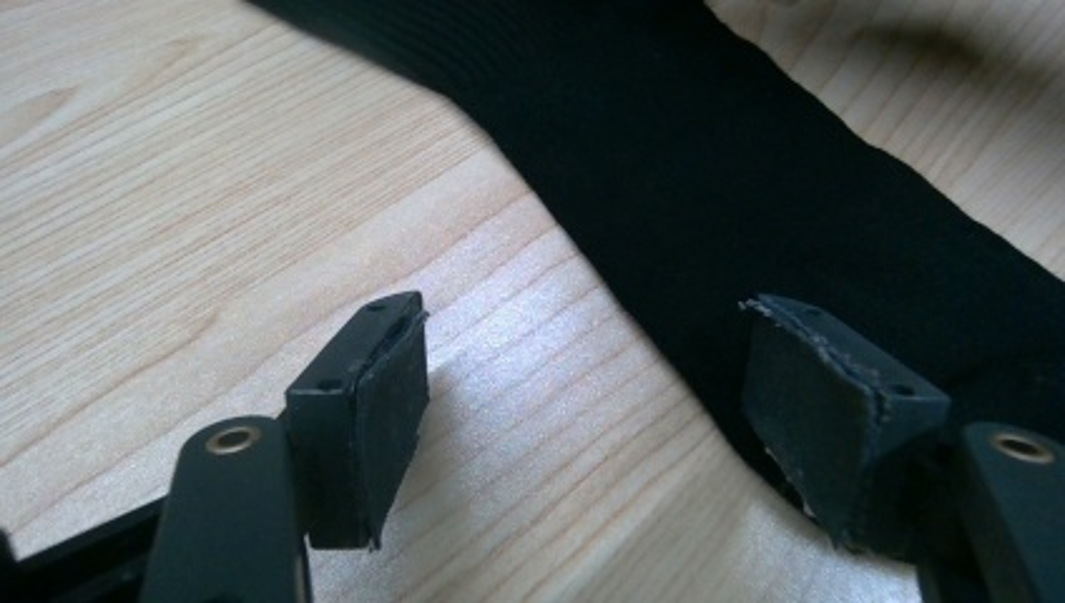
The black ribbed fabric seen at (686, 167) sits 5.3 inches from the camera.
